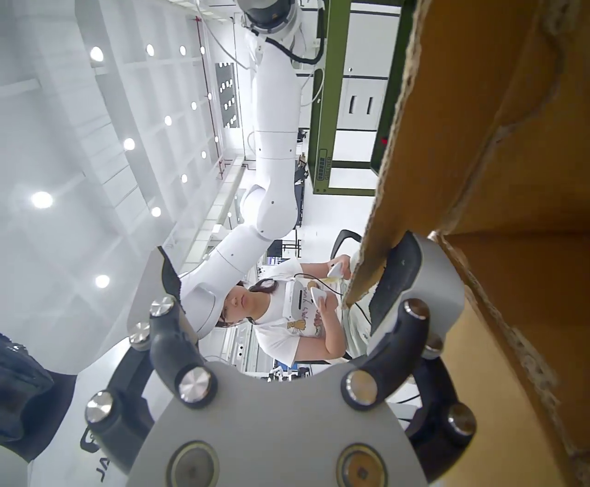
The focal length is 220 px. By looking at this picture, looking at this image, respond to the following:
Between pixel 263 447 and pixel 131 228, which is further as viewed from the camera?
pixel 131 228

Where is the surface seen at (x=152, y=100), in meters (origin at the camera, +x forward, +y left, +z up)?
(4.592, 2.907, 2.899)

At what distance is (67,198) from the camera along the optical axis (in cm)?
328.7

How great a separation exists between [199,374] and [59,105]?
16.436ft

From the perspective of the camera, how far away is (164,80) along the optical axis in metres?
4.787

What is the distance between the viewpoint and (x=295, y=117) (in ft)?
1.204

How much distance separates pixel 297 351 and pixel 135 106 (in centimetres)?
548.3

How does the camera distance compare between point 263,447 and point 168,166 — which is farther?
point 168,166

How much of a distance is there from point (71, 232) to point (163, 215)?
2.058 m

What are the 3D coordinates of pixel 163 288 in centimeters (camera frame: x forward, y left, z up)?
(9.2, 5.2, -2.3)

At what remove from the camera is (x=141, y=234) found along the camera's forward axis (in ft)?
15.783

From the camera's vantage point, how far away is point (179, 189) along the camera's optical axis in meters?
5.639

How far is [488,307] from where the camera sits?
0.126m

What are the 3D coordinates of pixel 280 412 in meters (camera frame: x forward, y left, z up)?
(0.052, 0.001, -0.044)

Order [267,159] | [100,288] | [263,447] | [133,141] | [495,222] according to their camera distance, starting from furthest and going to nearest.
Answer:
[133,141] > [100,288] > [267,159] > [495,222] > [263,447]

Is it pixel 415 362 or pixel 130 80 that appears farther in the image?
pixel 130 80

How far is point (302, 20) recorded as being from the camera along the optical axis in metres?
0.302

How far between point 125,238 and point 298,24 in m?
5.406

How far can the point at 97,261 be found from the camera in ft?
12.044

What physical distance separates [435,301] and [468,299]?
9.4cm

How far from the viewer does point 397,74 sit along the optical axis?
0.787m

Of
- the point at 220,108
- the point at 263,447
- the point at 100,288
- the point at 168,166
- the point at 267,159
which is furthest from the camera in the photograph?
the point at 220,108

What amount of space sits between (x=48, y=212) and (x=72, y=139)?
1.294 metres
